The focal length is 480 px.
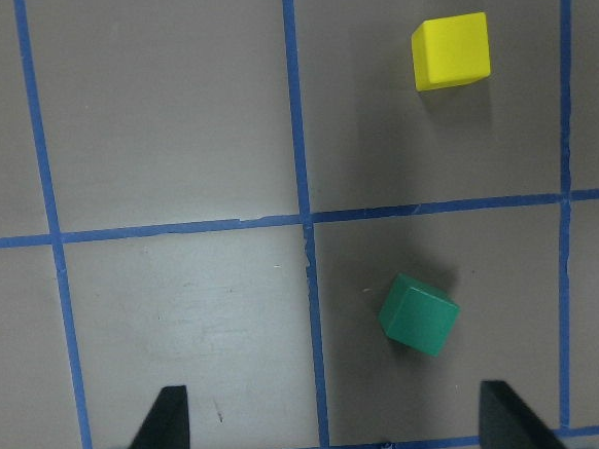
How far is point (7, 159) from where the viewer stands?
0.44 metres

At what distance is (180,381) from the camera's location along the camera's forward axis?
1.542 ft

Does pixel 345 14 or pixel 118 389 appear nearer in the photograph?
pixel 345 14

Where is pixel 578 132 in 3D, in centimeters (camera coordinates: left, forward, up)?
(-25.4, 43.7, 8.4)

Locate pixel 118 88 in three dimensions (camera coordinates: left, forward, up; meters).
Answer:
(0.163, 0.429, 0.123)

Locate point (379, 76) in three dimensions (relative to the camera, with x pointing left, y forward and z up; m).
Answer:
(-0.071, 0.429, 0.133)

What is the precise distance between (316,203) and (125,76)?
0.21m

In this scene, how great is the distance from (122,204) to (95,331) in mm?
128

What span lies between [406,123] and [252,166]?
14.5cm

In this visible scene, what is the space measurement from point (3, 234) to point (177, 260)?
166mm

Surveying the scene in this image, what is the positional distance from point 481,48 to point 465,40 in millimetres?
14

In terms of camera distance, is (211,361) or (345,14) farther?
(211,361)

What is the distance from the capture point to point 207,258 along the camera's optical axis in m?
0.45

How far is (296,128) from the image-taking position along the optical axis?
43.5cm

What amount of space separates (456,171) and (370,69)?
0.12 metres

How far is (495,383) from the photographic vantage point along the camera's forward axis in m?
0.14

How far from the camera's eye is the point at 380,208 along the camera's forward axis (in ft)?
1.46

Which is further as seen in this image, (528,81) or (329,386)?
(329,386)

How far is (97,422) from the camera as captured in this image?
47.6cm

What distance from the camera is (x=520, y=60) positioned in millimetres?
427

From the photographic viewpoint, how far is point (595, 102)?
43.3cm
